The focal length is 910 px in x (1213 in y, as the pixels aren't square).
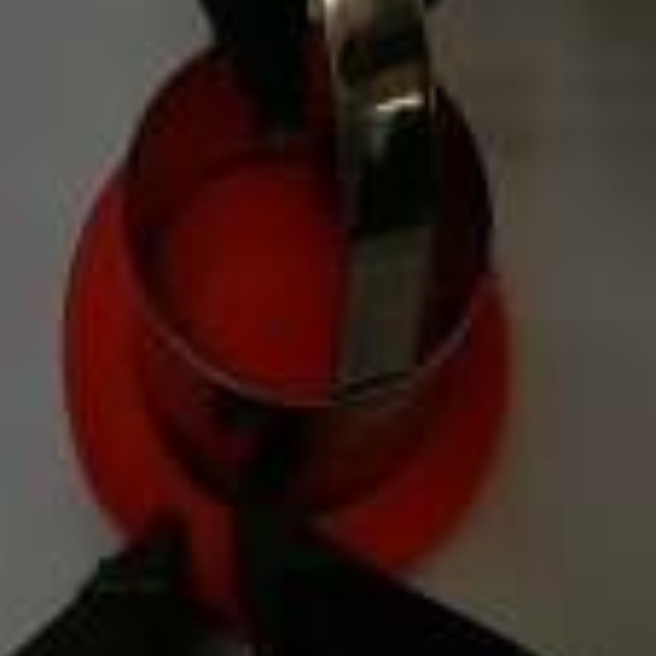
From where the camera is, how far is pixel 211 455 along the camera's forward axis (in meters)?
0.130

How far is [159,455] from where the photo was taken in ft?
0.441

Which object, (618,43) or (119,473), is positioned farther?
(618,43)

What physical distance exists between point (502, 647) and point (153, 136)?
0.263 feet

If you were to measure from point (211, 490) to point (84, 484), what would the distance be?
0.074 ft

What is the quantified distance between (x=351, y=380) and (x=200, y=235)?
0.132 feet

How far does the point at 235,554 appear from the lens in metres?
0.137

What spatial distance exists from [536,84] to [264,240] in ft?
0.213

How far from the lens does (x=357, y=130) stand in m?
0.106

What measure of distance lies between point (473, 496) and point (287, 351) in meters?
0.034

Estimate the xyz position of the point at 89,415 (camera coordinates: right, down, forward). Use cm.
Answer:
(-3.7, 1.0, 13.6)

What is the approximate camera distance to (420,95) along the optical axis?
108mm

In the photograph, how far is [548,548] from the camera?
0.147 metres

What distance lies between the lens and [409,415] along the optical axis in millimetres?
129

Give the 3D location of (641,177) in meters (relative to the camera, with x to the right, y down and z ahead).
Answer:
(0.057, -0.020, 0.179)

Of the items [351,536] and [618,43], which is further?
[618,43]

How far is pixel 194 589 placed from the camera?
130 mm

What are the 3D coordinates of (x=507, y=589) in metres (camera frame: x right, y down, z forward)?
(0.027, 0.030, 0.143)

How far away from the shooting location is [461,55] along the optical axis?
18.5cm

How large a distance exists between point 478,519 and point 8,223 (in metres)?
0.090
